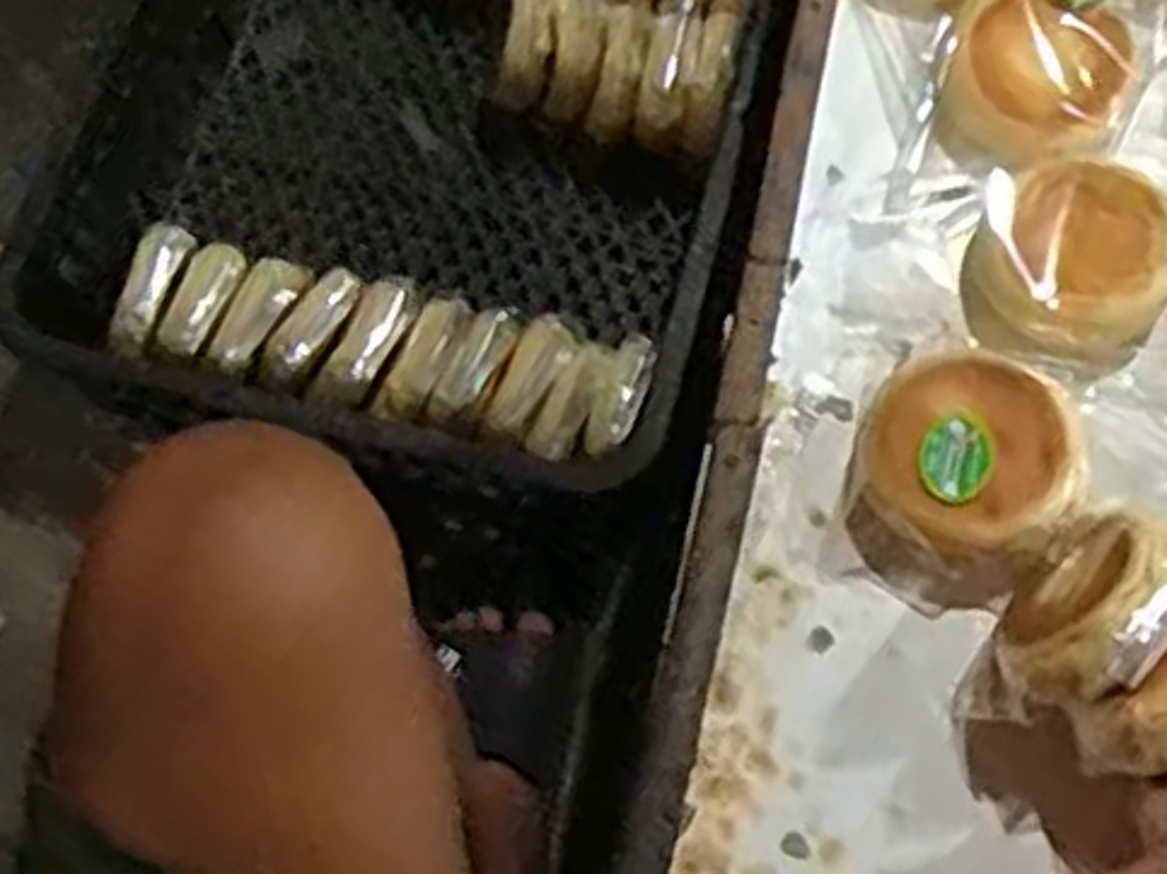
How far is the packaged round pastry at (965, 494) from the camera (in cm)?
60.6
